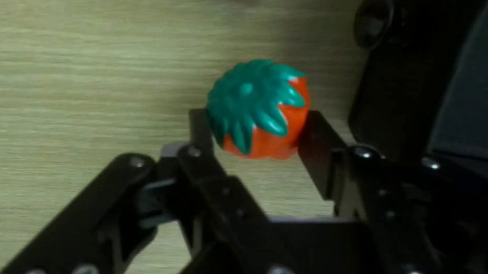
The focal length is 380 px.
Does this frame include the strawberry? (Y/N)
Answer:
Y.
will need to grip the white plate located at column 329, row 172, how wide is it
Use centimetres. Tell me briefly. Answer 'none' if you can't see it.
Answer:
none
